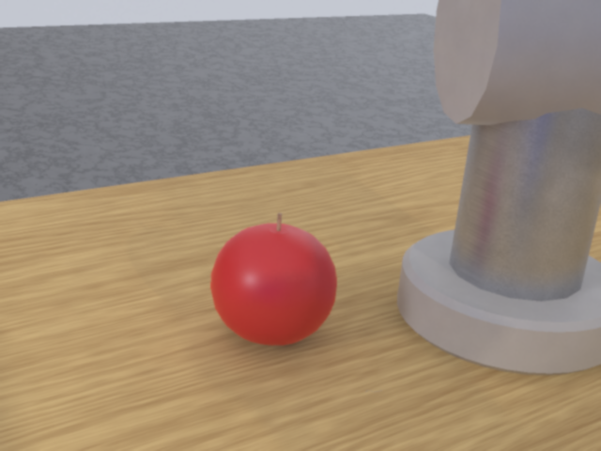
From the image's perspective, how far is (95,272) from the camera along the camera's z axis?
0.59 metres

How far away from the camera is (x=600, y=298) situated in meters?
0.54

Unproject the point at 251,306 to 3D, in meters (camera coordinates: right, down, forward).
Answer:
(-0.027, 0.044, 0.488)

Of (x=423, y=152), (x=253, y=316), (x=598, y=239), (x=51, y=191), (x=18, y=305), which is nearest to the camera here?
(x=253, y=316)

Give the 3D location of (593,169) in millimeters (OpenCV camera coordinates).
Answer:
(164, -31, 503)

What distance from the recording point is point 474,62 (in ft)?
1.57

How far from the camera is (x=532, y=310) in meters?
0.52

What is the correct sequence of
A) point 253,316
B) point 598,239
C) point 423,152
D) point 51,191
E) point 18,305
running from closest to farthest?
point 253,316
point 18,305
point 598,239
point 423,152
point 51,191

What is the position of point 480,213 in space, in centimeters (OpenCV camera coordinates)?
(10.6, -0.7, 52.6)

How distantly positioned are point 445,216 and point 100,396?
1.210 feet

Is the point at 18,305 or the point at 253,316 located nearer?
the point at 253,316

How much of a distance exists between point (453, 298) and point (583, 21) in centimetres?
17.0

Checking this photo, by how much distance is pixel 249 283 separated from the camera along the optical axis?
0.49m

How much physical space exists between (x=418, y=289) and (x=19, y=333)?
23.4cm

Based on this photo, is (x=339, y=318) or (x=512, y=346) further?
(x=339, y=318)

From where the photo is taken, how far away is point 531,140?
49.4 cm

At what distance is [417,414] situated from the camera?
470mm

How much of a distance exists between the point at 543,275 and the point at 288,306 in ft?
0.50

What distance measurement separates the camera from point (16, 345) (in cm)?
49.9

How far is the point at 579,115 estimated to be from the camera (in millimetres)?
484

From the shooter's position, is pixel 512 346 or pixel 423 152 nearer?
pixel 512 346

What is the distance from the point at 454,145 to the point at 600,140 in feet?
1.43

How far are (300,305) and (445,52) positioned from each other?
174 mm
